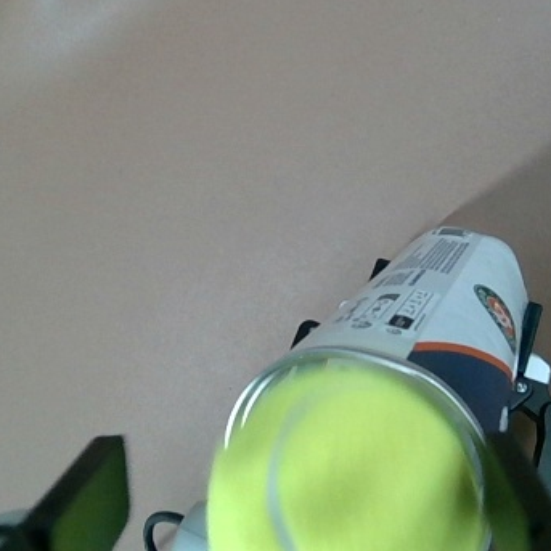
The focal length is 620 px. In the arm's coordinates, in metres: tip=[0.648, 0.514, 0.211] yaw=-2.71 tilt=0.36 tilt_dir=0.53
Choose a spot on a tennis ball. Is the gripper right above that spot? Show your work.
Tennis ball: pixel (346, 490)
Where the gripper would land: (306, 445)
Error right in the picture ~ 0.019 m
Error up in the picture ~ 0.003 m
Picture right, in the arm's axes = (cos(yaw), sin(yaw)) = (cos(-2.71), sin(-2.71)) = (-0.908, -0.418)
Picture up, in the arm's axes = (-sin(yaw), cos(yaw)) = (0.418, -0.908)
Move = error right * picture right + error up * picture up = 0.019 * (-0.908, -0.418) + 0.003 * (0.418, -0.908) = (-0.016, -0.011) m
New position = tip + move = (0.648, 0.514) + (-0.016, -0.011) = (0.632, 0.503) m
Length of the move = sqrt((-0.016)**2 + (-0.011)**2) = 0.019 m
Lined up (within 0.02 m)? 0.019 < 0.02, so yes
